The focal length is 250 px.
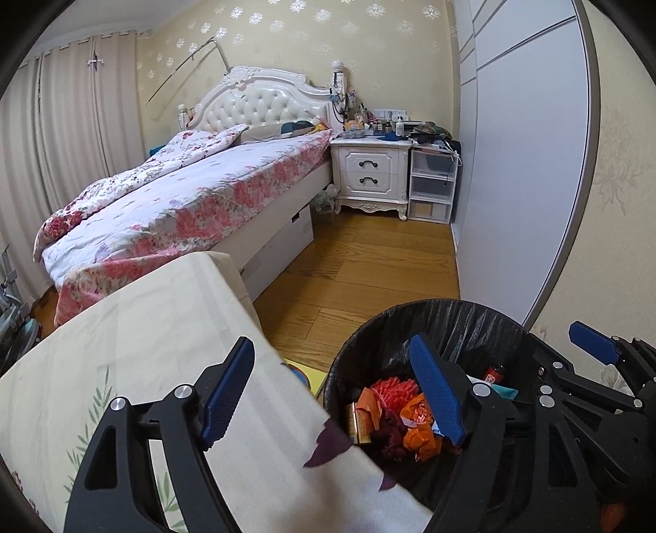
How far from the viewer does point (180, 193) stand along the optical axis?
688mm

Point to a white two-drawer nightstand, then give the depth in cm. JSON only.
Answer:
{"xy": [371, 172], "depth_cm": 158.4}

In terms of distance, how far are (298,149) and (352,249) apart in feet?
2.145

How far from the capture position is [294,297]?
1.182m

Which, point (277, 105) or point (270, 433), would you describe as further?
point (277, 105)

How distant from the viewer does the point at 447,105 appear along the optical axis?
4.780 feet

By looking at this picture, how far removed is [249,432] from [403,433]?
17.9 centimetres

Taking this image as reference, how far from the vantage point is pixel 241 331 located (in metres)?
0.204

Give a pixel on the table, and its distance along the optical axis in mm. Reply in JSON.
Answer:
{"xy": [123, 328], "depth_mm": 209}

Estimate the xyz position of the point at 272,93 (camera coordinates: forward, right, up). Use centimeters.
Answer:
(170.6, -50.8, 155.8)

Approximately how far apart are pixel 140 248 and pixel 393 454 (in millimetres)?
677

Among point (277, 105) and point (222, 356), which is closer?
point (222, 356)

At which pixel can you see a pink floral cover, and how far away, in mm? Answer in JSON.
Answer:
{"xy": [172, 205], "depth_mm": 616}

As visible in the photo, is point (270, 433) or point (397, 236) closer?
point (270, 433)

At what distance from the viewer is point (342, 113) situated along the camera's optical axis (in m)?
1.678

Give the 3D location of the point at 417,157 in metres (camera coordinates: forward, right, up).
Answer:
(1.474, 0.567, 0.780)

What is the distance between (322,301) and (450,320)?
871 millimetres

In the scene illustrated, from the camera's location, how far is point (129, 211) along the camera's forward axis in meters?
0.622

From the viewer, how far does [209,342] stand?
195 millimetres

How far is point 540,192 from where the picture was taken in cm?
36.3
